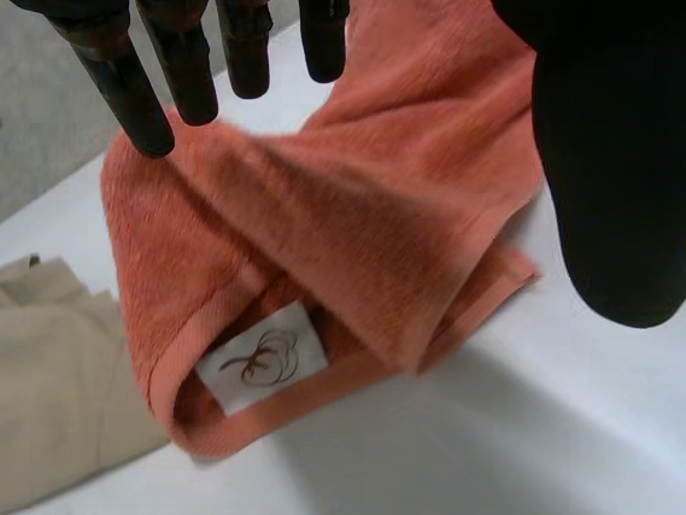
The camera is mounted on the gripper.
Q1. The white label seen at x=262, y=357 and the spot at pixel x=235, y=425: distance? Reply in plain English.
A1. 3.0 centimeters

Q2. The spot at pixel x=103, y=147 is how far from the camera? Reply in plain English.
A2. Its depth is about 69.7 centimeters.

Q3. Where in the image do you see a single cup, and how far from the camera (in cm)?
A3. I can't find the single cup in this picture.

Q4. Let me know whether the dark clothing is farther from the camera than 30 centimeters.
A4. I can't find the dark clothing in this picture.

